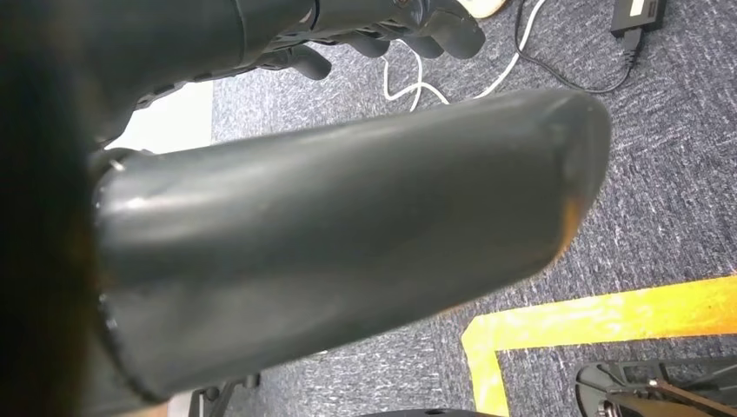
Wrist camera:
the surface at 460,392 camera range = 53.8 centimeters
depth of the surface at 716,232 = 36.2 centimeters
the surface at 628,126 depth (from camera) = 42.6 centimeters
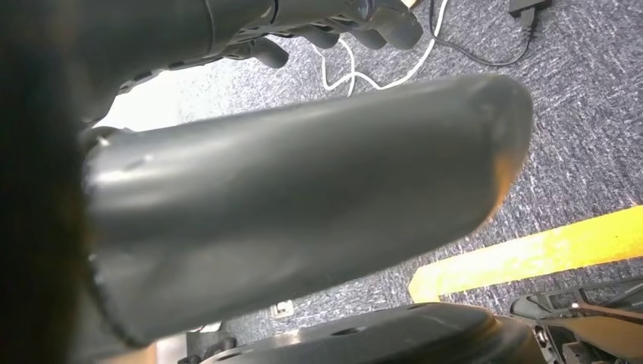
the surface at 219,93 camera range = 101.3 centimeters
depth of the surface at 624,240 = 37.0 centimeters
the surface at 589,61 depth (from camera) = 39.7 centimeters
